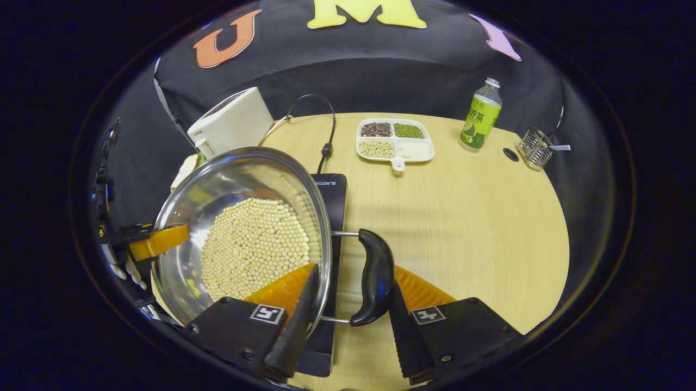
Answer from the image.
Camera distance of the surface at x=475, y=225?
Approximately 22.9 cm.

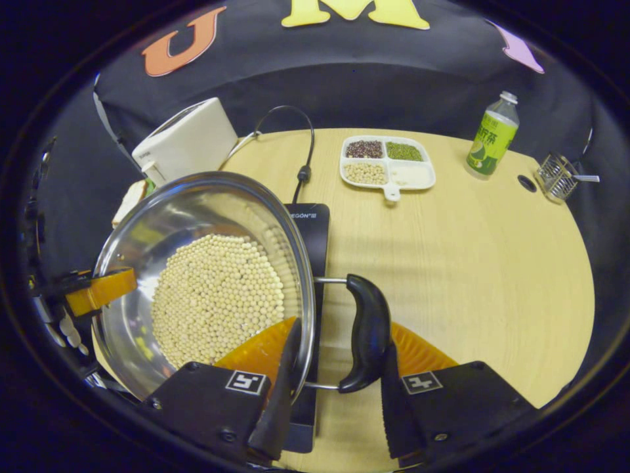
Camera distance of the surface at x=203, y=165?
Approximately 33.0 cm.

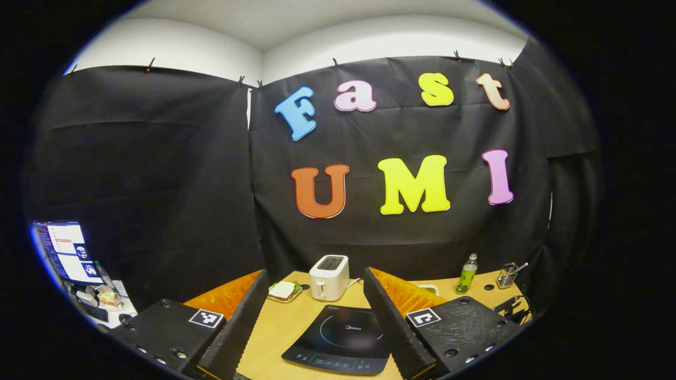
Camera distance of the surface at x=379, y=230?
Approximately 87.4 cm.

